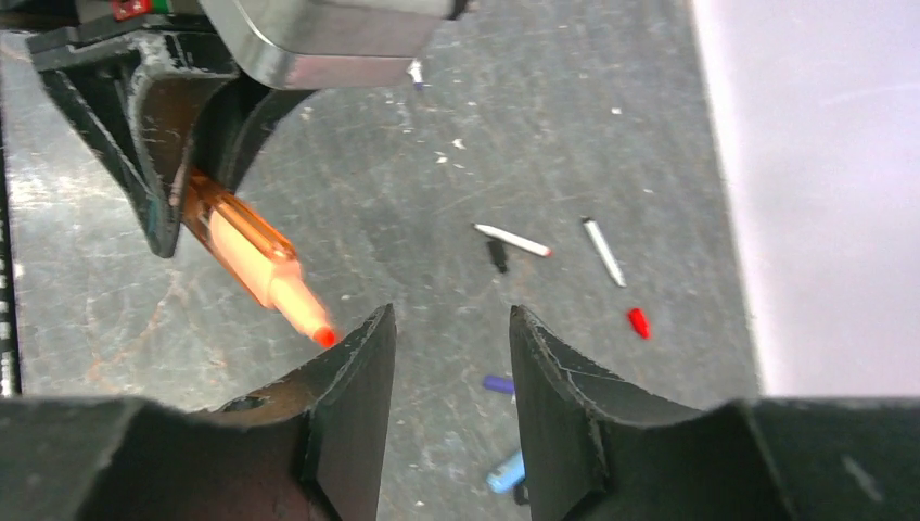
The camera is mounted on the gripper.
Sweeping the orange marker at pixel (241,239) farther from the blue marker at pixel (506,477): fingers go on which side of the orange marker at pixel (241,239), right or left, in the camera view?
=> right
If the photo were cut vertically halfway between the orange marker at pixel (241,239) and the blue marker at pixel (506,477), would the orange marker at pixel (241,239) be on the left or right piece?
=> left
